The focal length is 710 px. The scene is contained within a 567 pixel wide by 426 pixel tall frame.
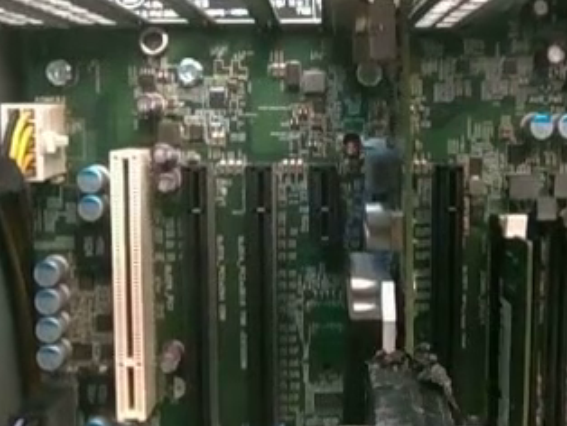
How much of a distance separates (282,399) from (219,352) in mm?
27

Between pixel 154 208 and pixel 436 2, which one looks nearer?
pixel 436 2

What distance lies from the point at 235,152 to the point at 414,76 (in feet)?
0.215

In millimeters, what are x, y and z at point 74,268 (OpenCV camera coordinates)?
(-70, 18, 251)

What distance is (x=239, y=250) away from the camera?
247 millimetres

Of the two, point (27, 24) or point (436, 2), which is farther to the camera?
point (27, 24)

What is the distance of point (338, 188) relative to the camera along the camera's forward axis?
0.781ft

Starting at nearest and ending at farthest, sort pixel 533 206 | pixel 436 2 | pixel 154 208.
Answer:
pixel 436 2 < pixel 533 206 < pixel 154 208

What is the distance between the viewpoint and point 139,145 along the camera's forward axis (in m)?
0.245

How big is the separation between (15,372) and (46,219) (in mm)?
53

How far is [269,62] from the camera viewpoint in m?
0.239

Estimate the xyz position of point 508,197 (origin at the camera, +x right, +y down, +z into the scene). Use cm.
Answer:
(7.7, -0.5, 23.7)

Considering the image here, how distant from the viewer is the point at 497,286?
0.236 m

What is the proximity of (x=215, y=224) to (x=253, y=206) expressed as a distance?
15 millimetres

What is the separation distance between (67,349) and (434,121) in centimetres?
14.5

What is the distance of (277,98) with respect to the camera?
24.0 cm

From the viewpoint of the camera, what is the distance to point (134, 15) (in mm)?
216

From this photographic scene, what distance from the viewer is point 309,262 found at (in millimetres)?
246

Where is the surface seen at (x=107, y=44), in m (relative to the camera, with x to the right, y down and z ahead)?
(-0.058, -0.056, 0.242)

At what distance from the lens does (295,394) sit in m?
0.252

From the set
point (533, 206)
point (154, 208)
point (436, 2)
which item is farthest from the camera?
point (154, 208)

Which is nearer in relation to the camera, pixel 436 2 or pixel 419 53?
pixel 436 2

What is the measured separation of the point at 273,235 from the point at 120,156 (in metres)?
0.056
